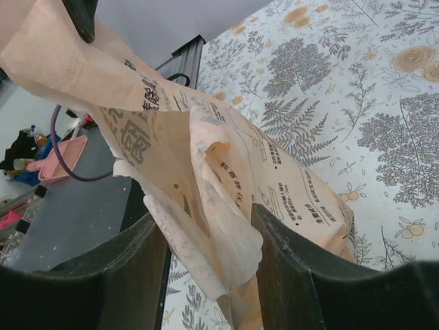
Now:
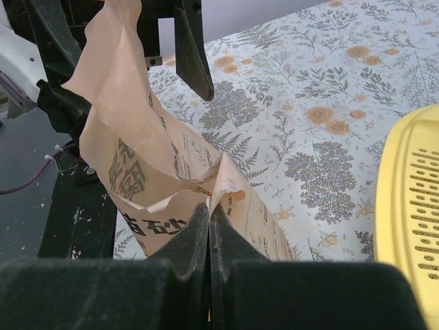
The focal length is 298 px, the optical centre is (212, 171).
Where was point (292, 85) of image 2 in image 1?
[378, 25]
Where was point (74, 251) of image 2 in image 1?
hidden
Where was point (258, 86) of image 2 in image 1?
[333, 36]
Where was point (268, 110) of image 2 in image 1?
[343, 64]
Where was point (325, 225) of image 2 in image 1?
[408, 209]
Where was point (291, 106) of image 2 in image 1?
[374, 53]
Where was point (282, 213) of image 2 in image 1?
[350, 194]
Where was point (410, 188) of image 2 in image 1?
out of view
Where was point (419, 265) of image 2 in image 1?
out of view
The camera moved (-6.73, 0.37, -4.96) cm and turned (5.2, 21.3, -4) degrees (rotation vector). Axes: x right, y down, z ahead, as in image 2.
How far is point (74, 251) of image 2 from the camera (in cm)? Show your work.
Same point in image 1: hidden, so can't triangulate
Estimated depth ~ 42.2 cm
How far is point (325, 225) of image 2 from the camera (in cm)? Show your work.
Same point in image 1: (408, 209)
Lens distortion: small
With the camera's turn undone = (408, 209) rotated by (-5.2, -21.3, 4) degrees = (274, 238)
Parallax in x = 274 - 325 = -51 px
Pixels from centre = 274 - 212 = 62 px
Depth = (focal length * move right - pixels from centre * move ahead) / parallax = (298 * (-6.73) - 62 * (-4.96)) / (-51) = (-2005.54 - (-307.52)) / (-51) = -1698.02 / (-51) = 33.3 cm
